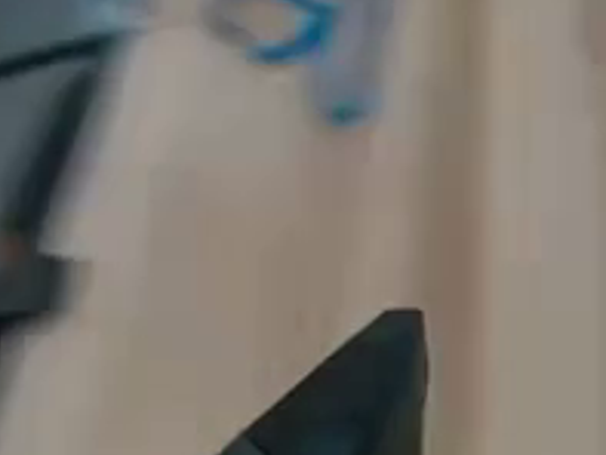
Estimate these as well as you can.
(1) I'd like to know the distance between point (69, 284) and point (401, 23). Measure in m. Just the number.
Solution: 0.161
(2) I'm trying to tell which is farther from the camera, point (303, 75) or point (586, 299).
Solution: point (303, 75)
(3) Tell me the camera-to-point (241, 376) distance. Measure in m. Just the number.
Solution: 0.324
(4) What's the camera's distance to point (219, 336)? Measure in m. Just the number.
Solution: 0.339
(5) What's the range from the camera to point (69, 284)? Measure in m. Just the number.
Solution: 0.393
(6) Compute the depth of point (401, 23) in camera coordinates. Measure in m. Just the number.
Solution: 0.389
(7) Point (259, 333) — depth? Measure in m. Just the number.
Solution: 0.331
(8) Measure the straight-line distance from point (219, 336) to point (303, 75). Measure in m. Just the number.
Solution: 0.118
